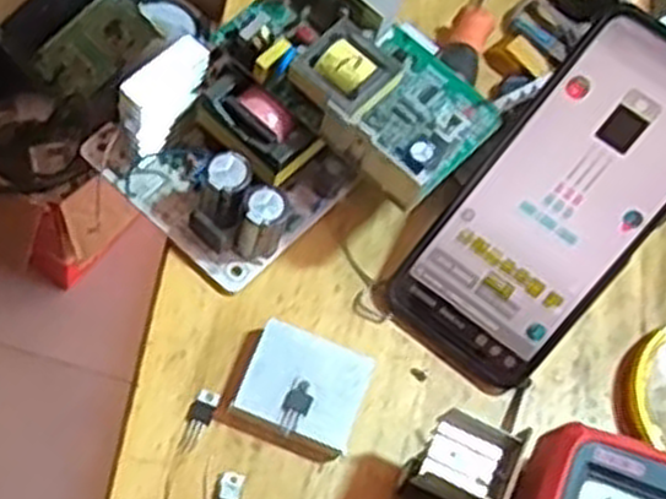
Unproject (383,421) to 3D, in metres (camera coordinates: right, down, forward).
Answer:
(0.022, 0.081, 0.450)

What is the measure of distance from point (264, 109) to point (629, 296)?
202 millimetres

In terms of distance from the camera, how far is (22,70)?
1.047m

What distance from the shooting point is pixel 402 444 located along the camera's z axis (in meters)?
0.446

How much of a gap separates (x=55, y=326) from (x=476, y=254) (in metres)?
0.629

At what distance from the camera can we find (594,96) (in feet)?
1.490

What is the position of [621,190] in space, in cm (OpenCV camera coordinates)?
(12.3, -2.4, 45.2)

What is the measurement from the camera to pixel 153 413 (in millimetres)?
428

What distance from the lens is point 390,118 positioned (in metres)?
0.453

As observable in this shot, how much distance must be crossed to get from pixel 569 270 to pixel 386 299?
0.268ft

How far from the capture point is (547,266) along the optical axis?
45.5 centimetres

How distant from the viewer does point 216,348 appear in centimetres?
44.8

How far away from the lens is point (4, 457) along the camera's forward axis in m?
0.920

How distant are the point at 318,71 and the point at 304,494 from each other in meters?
0.189

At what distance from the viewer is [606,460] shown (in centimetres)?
40.3

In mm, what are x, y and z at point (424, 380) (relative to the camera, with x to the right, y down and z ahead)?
(42, 63, 462)

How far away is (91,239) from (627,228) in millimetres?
578
